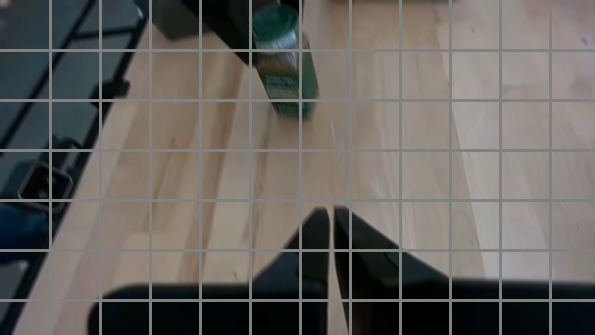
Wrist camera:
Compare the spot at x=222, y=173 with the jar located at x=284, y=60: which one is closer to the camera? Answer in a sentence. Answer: In this photo, of the spot at x=222, y=173 and the jar located at x=284, y=60, the one closer to the camera is the jar located at x=284, y=60.
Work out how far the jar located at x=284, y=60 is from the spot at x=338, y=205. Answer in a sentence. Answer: As the crow flies, the jar located at x=284, y=60 to the spot at x=338, y=205 is 5.4 inches.
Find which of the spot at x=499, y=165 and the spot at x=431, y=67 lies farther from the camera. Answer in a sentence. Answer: Of the spot at x=499, y=165 and the spot at x=431, y=67, the one sitting further away is the spot at x=431, y=67.
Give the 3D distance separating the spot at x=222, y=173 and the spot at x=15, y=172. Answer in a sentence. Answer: The Euclidean distance from the spot at x=222, y=173 to the spot at x=15, y=172 measures 8.3 inches.
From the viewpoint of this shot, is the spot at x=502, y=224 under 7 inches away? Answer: nope
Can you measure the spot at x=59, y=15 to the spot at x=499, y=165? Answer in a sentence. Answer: The direct distance between the spot at x=59, y=15 and the spot at x=499, y=165 works out to 121.0 inches.
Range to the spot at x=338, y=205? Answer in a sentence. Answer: The estimated depth of the spot at x=338, y=205 from the camera is 10.9 inches.
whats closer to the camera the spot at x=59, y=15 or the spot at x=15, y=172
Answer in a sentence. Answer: Comparing the spot at x=59, y=15 and the spot at x=15, y=172, the smaller distance from the camera belongs to the spot at x=15, y=172.
